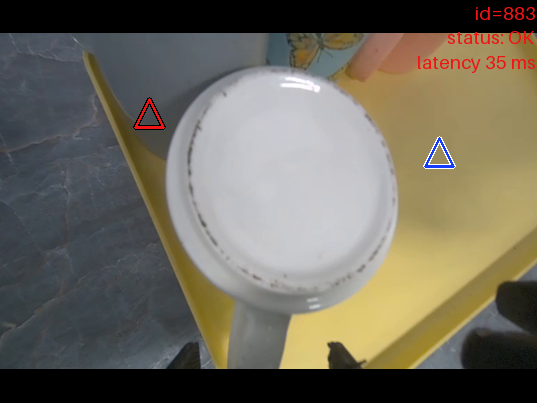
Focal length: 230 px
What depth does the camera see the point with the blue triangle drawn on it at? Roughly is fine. It's roughly 8 inches from the lens.
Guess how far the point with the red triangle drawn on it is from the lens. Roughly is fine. Its depth is about 4 inches.
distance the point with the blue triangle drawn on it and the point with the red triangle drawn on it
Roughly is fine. 9 inches
